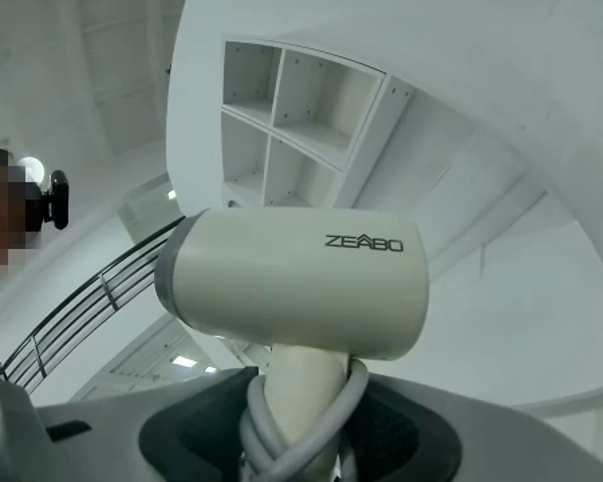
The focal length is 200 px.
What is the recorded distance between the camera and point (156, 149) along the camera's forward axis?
4006 mm

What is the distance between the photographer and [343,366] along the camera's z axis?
83 millimetres

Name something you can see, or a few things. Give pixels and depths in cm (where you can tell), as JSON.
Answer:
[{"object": "grey cord", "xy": [284, 454]}, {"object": "white barrel", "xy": [296, 279], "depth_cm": 8.2}]

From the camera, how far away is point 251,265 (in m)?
0.09

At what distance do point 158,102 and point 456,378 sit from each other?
5752mm

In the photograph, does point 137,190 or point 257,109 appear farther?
point 137,190

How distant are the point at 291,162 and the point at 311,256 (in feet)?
2.98

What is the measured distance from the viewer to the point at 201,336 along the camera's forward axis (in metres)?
1.92

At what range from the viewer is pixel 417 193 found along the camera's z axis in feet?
2.29

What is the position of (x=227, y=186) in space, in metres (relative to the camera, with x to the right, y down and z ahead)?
(-0.408, -0.307, 1.076)

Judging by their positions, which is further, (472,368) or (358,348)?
(472,368)

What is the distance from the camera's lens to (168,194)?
413.1 centimetres

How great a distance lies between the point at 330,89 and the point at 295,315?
873mm

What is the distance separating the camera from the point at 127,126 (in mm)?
3245

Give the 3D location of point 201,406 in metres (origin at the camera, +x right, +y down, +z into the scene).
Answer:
(-0.036, 0.058, 0.053)

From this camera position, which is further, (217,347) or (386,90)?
(217,347)

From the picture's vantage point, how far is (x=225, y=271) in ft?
0.28

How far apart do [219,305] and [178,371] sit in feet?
13.56
